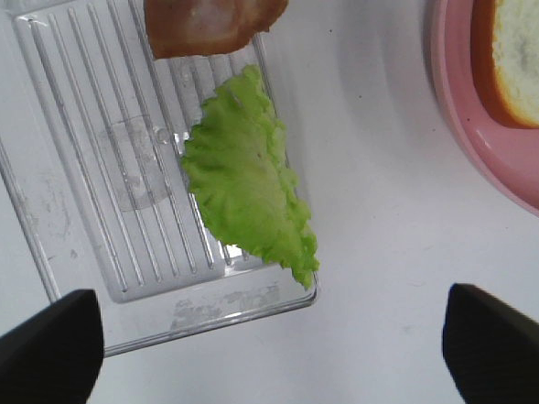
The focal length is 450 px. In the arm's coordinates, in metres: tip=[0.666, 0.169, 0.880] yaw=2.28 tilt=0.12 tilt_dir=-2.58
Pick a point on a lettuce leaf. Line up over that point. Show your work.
Lettuce leaf: pixel (242, 183)
Going straight down, the gripper lands at: (264, 197)
Offset right in the picture ≈ -0.012 m
Offset up in the picture ≈ 0.006 m
Picture right, in the arm's axes = (cos(yaw), sin(yaw)) = (cos(2.28), sin(2.28)) = (-0.651, 0.759)
Picture up, in the arm's axes = (-sin(yaw), cos(yaw)) = (-0.759, -0.651)
Move = offset right * picture right + offset up * picture up = -0.012 * (-0.651, 0.759) + 0.006 * (-0.759, -0.651) = (0.003, -0.013) m
Goal = tip + move = (0.666, 0.169) + (0.003, -0.013) = (0.669, 0.156) m
Distance to move = sqrt(0.003^2 + (-0.013)^2) = 0.013 m
Lined up before the move (within 0.02 m)? 0.013 < 0.02, so yes
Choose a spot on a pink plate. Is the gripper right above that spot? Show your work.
Pink plate: pixel (523, 162)
Going straight down, the gripper lands at: (264, 197)
Offset right in the picture ≈ 0.150 m
Offset up in the picture ≈ 0.019 m
Picture right, in the arm's axes = (cos(yaw), sin(yaw)) = (cos(2.28), sin(2.28)) = (-0.651, 0.759)
Picture up, in the arm's axes = (-sin(yaw), cos(yaw)) = (-0.759, -0.651)
Move = offset right * picture right + offset up * picture up = 0.150 * (-0.651, 0.759) + 0.019 * (-0.759, -0.651) = (-0.112, 0.101) m
Goal = tip + move = (0.666, 0.169) + (-0.112, 0.101) = (0.554, 0.270) m
Distance to move = sqrt((-0.112)^2 + 0.101^2) = 0.151 m
Lined up (within 0.02 m)? 0.151 >= 0.02, so no
